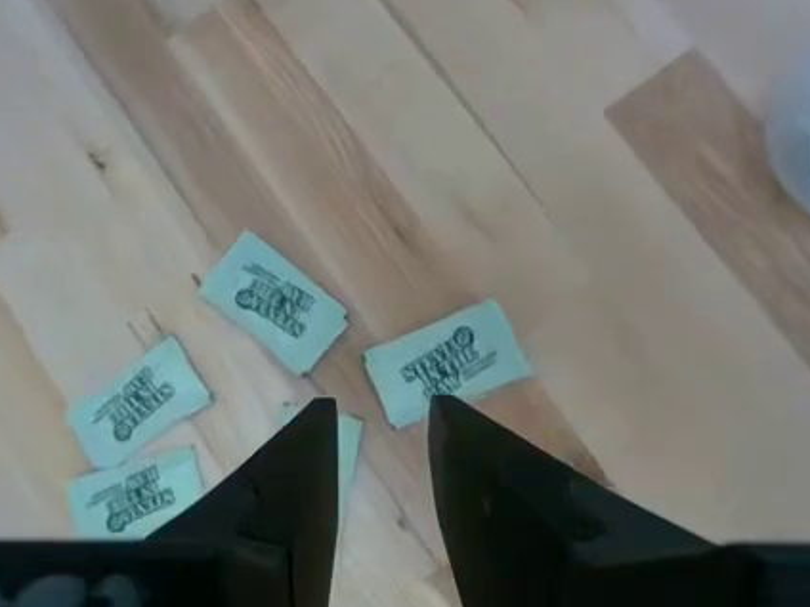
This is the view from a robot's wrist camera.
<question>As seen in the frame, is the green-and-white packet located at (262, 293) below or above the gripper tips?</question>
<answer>above</answer>
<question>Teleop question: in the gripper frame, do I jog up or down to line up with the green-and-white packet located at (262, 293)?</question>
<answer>down</answer>
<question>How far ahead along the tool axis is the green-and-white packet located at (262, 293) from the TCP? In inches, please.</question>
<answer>6.3 inches</answer>
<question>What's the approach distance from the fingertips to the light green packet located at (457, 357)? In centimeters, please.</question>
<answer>13.8 centimeters</answer>
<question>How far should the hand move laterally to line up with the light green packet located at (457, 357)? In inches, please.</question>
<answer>1.6 inches right</answer>
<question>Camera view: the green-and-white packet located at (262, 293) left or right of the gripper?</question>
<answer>left</answer>
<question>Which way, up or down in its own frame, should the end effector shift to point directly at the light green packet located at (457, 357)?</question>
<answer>down</answer>
